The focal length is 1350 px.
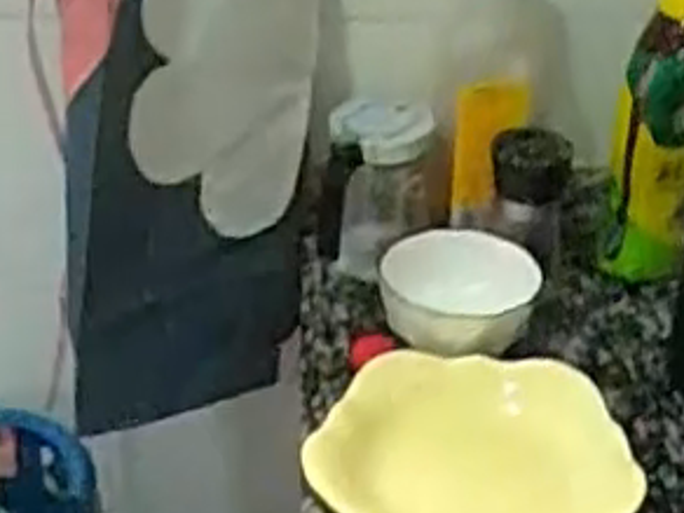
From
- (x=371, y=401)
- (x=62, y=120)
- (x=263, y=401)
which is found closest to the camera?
(x=371, y=401)

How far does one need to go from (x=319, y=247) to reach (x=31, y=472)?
11.80 inches

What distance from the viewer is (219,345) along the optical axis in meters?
1.146

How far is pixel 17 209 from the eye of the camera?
1112 mm

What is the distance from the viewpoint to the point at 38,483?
43.93 inches

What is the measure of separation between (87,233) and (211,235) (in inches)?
4.33

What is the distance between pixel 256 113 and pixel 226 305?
188 millimetres

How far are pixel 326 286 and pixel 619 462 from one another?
32.2 centimetres

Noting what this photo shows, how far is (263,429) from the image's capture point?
3.828 ft

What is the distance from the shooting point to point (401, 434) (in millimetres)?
867

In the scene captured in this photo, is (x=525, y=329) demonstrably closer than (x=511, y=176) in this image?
Yes

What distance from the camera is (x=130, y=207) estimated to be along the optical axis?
1.077 m

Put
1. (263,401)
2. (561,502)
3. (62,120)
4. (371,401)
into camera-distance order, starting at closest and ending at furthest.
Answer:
1. (561,502)
2. (371,401)
3. (62,120)
4. (263,401)

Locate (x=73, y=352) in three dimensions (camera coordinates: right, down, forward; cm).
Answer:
(-23.0, 8.2, 116.7)

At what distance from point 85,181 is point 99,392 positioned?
0.205 m

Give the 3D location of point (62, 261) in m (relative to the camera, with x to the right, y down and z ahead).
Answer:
(-0.234, 0.004, 1.138)

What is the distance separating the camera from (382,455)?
0.854 meters

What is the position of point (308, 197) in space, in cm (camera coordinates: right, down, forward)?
(-2.6, -4.6, 104.6)

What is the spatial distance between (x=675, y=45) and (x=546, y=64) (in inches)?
5.70

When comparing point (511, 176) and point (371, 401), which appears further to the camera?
point (511, 176)

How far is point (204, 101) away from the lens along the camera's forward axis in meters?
1.000

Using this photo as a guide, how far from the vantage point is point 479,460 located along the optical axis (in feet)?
2.751

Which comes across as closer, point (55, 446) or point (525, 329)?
point (525, 329)
